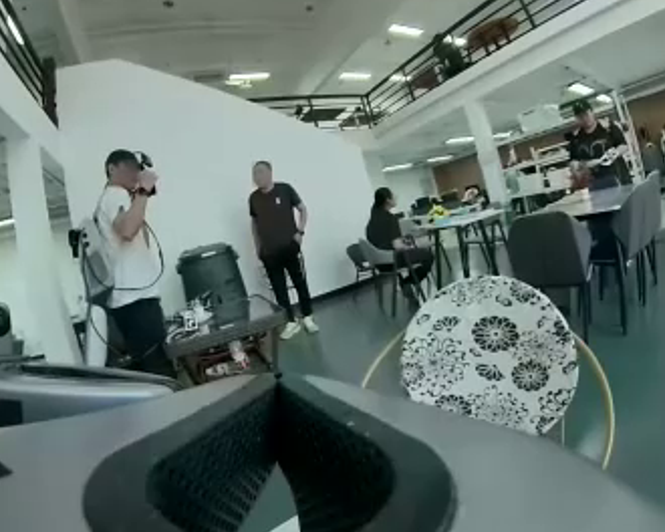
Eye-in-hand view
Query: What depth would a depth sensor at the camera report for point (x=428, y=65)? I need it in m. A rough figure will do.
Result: 5.1 m
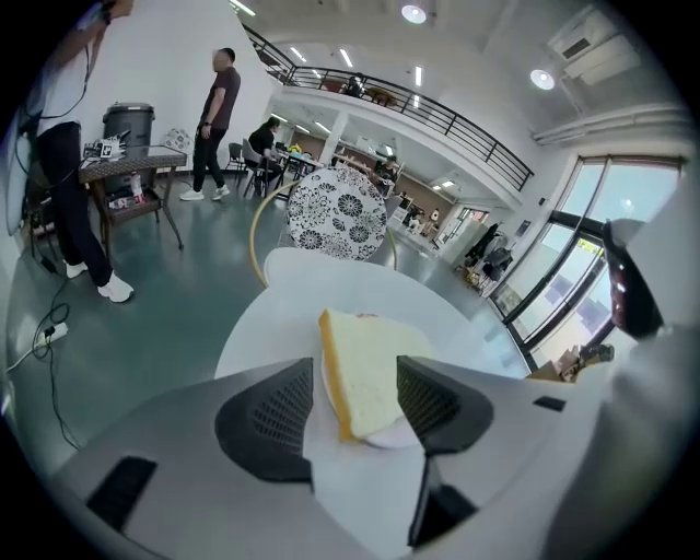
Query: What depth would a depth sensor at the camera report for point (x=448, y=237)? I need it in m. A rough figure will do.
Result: 5.0 m
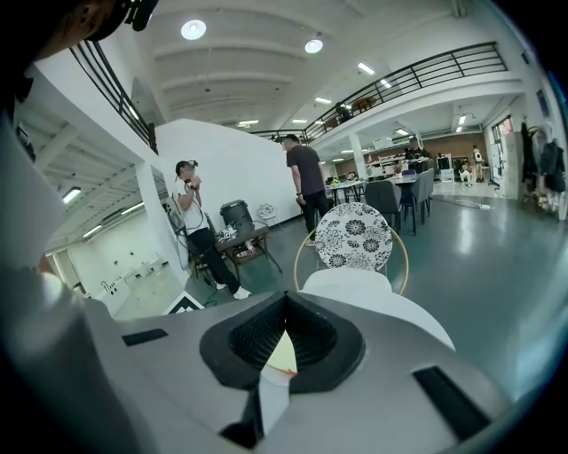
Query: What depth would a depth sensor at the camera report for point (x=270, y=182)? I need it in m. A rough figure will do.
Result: 3.6 m
